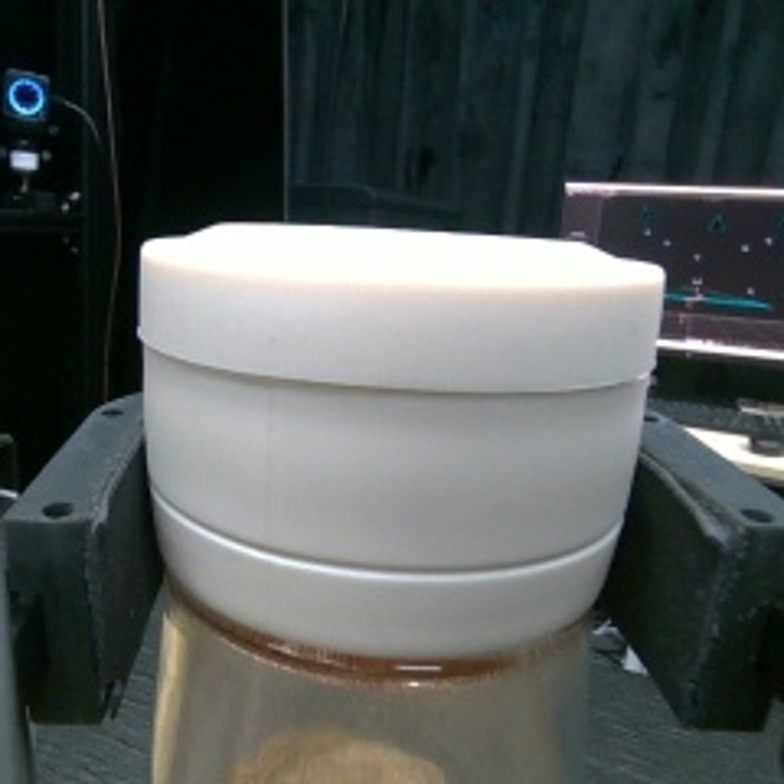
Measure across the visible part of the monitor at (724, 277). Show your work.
Physical size: about 42.2 cm
Edge pixels: (722, 357), (727, 187)
Size in pixels = sqrt((727 - 722)^2 + (357 - 187)^2) = 170 px
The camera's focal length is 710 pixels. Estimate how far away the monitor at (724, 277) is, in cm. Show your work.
Depth = focal length * physical size / size in pixels = 710 * 42.2 / 170 = 176.2 cm
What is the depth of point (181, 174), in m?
1.165
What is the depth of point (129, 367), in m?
1.259
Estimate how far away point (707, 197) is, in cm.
177.8
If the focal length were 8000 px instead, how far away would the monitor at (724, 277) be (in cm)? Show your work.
Depth = focal length * physical size / size in pixels = 8000 * 42.2 / 170 = 1985.9 cm
